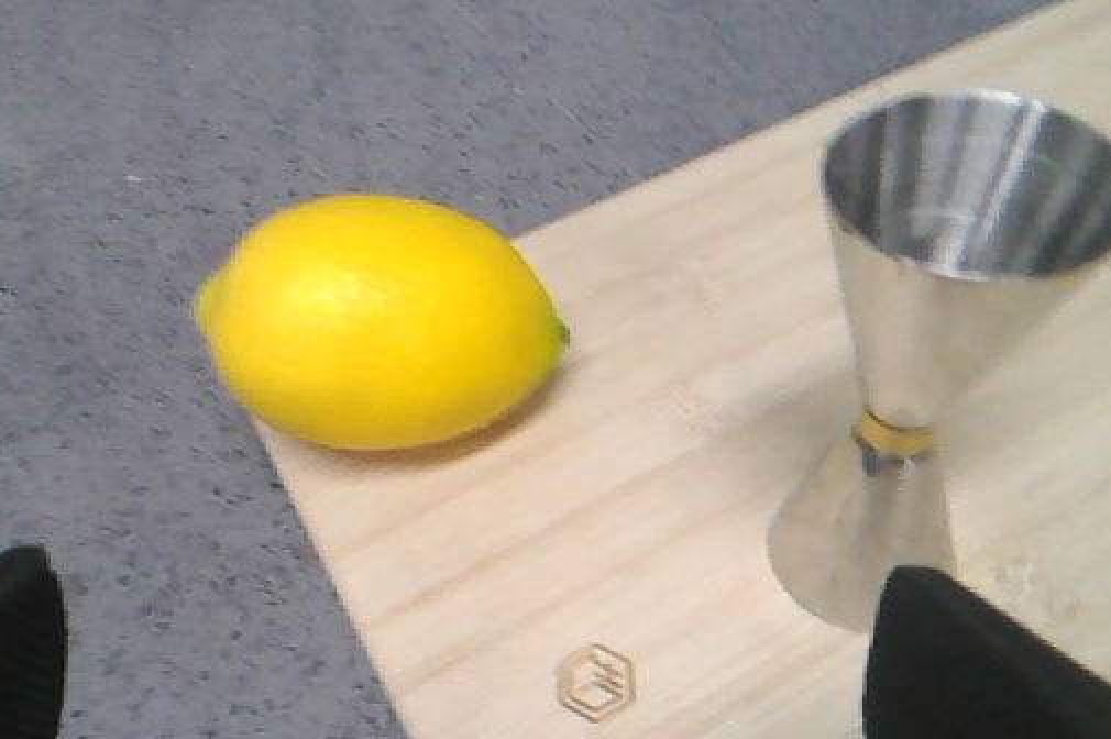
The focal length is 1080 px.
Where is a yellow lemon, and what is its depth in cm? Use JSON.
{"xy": [370, 320], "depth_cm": 24.6}
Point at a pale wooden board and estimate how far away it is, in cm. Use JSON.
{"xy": [603, 517], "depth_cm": 26.7}
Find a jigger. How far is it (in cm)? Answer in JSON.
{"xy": [975, 203], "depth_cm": 18.8}
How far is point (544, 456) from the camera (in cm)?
28.2
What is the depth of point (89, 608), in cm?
28.6
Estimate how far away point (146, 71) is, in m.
0.466
